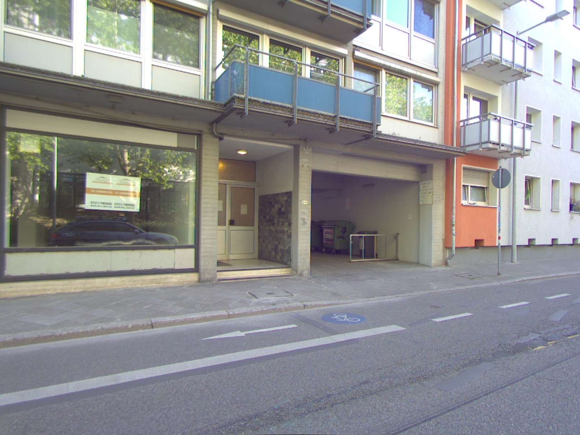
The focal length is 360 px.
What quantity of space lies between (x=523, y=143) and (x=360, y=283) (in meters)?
8.62

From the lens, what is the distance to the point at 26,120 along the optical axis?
265 inches

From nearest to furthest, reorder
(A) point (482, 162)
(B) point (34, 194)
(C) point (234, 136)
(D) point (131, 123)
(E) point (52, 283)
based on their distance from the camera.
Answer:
(E) point (52, 283)
(D) point (131, 123)
(C) point (234, 136)
(B) point (34, 194)
(A) point (482, 162)

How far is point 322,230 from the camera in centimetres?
1604

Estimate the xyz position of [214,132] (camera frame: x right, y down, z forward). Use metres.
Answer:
(-1.74, -1.89, 8.27)

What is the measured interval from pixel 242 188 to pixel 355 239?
20.9 ft

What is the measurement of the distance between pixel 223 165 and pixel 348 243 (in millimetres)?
6914

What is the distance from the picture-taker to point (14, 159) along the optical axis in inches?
423

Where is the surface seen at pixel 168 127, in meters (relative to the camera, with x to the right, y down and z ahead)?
(-2.66, -1.91, 7.89)

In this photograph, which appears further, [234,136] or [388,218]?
[388,218]

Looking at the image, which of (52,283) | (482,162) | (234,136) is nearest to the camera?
(52,283)

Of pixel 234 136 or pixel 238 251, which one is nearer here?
pixel 234 136

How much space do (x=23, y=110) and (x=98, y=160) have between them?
20.3 ft

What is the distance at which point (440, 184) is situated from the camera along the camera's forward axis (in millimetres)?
12255

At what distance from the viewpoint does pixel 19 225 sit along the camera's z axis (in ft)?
35.5

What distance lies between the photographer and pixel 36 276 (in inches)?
267

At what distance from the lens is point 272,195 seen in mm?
10523

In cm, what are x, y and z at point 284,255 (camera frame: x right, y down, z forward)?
(-14, 101, 985)

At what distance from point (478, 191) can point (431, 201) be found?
339 cm

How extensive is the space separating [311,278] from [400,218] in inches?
237

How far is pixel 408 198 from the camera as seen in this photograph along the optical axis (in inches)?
513

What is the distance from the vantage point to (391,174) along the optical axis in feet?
38.9

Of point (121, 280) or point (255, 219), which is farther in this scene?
point (255, 219)
